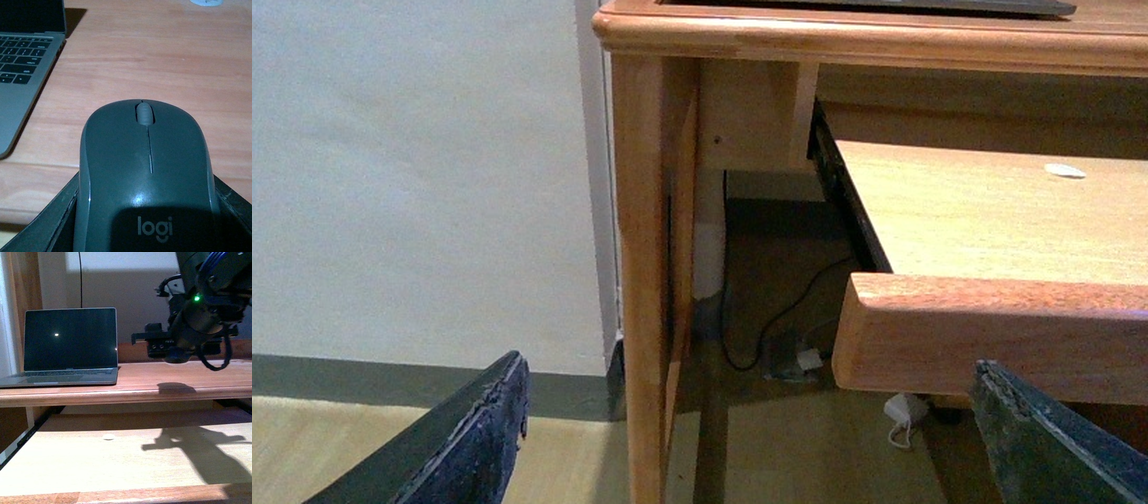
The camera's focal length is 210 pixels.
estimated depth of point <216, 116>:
22.9 cm
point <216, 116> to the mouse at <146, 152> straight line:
17.7 cm
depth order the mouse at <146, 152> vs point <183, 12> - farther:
Point <183, 12>
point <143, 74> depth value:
27.3 cm
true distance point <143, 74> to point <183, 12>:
21.9 cm
